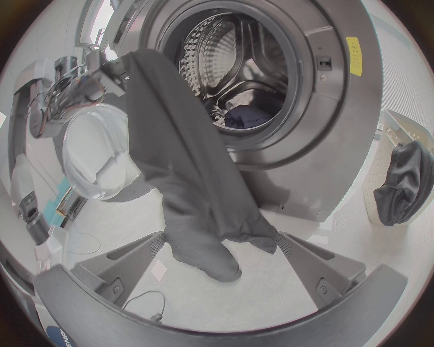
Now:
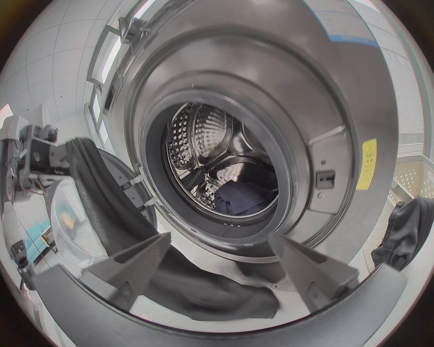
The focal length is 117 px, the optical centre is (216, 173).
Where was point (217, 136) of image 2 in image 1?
[226, 61]
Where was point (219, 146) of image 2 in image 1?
[228, 74]
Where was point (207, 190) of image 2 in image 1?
[216, 119]
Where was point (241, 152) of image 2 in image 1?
[250, 79]
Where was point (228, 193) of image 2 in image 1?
[239, 111]
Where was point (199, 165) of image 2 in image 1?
[208, 96]
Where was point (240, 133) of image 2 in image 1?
[250, 60]
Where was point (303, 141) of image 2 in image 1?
[302, 33]
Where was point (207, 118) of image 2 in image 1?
[215, 48]
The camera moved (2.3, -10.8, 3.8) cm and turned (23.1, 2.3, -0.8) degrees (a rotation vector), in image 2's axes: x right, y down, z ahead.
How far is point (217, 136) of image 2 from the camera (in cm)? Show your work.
Same point in image 1: (226, 61)
Lens distortion: too large to triangulate
Estimated depth ≈ 46.4 cm
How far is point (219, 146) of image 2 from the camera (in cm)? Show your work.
Same point in image 1: (228, 74)
Lens distortion: too large to triangulate
Estimated depth ≈ 47.6 cm
